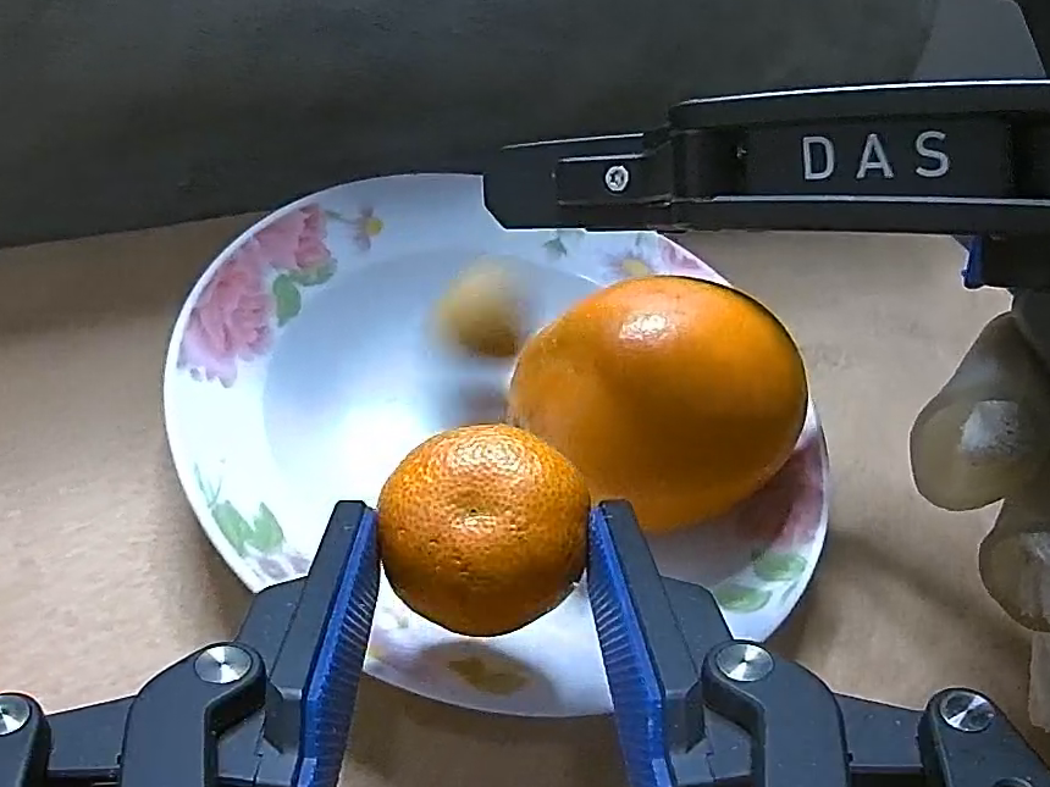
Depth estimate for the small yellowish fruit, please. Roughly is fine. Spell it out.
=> twenty-four centimetres
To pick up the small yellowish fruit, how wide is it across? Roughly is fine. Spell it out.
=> three centimetres
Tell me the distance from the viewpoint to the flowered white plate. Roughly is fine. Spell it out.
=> nineteen centimetres
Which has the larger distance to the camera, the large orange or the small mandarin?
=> the large orange
